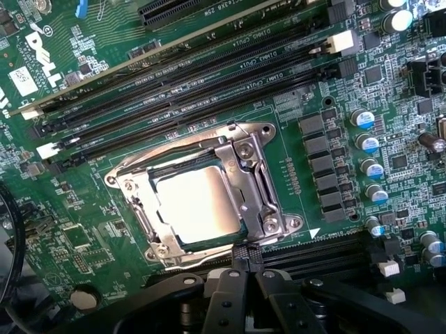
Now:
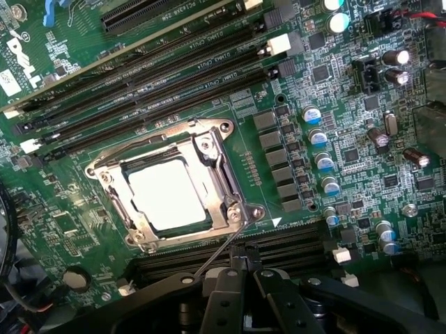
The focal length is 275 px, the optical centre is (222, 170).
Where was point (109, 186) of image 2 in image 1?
[132, 196]
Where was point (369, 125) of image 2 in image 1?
[421, 130]
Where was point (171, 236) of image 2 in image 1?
[197, 249]
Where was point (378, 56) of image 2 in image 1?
[435, 56]
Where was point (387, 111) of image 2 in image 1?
[441, 115]
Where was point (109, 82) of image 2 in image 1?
[140, 81]
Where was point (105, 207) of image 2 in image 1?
[124, 218]
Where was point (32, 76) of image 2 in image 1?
[51, 74]
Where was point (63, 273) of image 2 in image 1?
[71, 292]
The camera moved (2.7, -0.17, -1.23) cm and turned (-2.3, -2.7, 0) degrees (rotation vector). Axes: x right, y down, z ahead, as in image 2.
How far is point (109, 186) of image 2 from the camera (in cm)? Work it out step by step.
Match in image 1: (132, 196)
Lens distortion: small
Corrected for the turn = (132, 196) rotated by (2.3, 2.7, 0) degrees = (146, 185)
Disparity in x = 146 − 109 = 37 px
Pixels from centre = 146 − 222 = -76 px
Depth = (focal length × move right − pixels from centre × move ahead) / disparity = (275 × 2.7 − (-76) × (-1.23)) / 37 = (742.5 − 93.48) / 37 = 649.02 / 37 = 17.5 cm
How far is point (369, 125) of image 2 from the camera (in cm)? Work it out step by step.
Match in image 1: (421, 130)
Lens distortion: small
Corrected for the turn = (421, 130) rotated by (2.3, 2.7, 0) degrees = (443, 117)
Disparity in x = 443 − 369 = 74 px
Pixels from centre = 443 − 222 = 221 px
Depth = (focal length × move right − pixels from centre × move ahead) / disparity = (275 × 2.7 − 221 × (-1.23)) / 74 = (742.5 − (-271.83)) / 74 = 1014.33 / 74 = 13.7 cm
